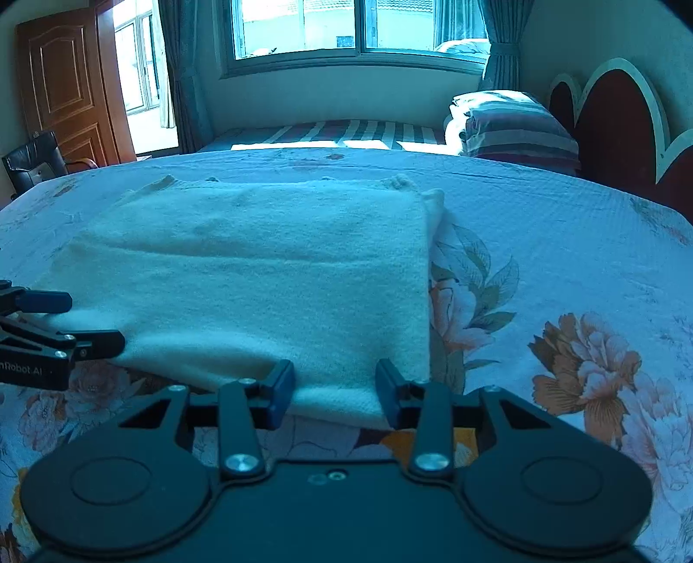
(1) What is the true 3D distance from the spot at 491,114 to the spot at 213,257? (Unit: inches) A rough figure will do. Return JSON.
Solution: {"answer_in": 50}
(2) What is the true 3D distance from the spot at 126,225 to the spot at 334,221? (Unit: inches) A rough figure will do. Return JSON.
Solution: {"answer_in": 9}
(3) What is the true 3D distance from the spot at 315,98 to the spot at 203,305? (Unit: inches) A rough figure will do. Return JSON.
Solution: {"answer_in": 77}
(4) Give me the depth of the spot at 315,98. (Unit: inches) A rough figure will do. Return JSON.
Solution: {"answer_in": 68}
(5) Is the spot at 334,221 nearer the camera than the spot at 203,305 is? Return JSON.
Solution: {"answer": false}
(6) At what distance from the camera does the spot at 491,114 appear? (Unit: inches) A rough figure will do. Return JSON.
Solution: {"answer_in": 41}
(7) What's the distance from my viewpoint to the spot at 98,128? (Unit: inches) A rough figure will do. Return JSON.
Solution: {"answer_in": 72}
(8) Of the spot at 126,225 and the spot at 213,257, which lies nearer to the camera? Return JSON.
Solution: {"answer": "spot at 213,257"}
